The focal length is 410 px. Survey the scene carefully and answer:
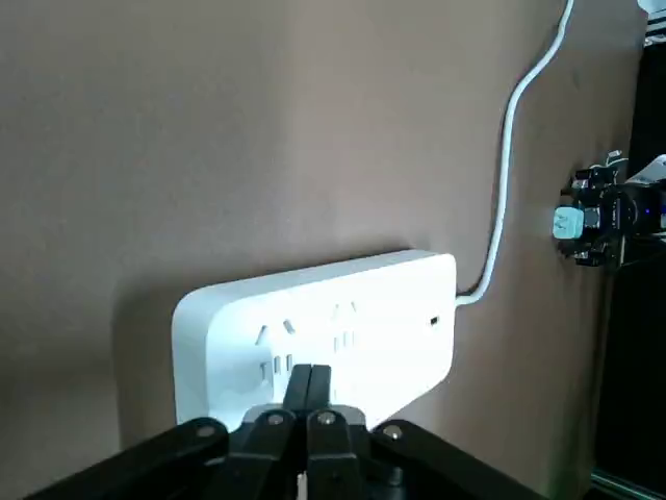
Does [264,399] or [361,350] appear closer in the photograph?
[264,399]

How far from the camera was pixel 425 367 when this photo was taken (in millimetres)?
246

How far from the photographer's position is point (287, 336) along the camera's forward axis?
163mm

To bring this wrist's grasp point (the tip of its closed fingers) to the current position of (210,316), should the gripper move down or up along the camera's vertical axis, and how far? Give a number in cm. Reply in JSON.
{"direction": "up", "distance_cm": 3.0}

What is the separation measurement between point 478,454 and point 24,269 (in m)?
0.432

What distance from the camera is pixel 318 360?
0.582 ft

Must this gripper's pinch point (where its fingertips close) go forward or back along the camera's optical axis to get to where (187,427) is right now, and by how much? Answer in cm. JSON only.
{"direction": "back", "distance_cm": 5.4}

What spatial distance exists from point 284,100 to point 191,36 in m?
0.048

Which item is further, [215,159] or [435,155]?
[435,155]

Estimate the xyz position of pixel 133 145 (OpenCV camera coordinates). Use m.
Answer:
(-0.069, -0.038, 0.138)

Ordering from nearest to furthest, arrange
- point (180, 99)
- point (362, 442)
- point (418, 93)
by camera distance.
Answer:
point (362, 442) → point (180, 99) → point (418, 93)

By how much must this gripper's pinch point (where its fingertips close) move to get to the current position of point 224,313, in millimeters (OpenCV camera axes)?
(-31, -31, -14)

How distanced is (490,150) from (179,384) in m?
0.322

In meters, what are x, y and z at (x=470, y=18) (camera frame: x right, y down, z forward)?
(0.106, -0.185, 0.311)

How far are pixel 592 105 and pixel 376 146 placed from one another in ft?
1.943

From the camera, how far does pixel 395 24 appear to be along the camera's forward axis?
242mm

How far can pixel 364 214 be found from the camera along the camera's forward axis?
23.6 centimetres

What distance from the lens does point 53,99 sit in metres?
0.120

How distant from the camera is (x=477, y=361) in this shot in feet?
1.276

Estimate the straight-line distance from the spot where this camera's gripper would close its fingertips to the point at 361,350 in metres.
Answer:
0.048

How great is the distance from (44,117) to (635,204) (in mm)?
604

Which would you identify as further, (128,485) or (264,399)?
(264,399)

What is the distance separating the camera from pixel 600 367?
3.228ft

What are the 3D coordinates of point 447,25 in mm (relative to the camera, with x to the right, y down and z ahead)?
(81, -165, 287)

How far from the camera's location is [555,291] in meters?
0.586

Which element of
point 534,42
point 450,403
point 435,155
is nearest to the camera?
point 435,155

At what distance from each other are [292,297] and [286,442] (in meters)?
0.069
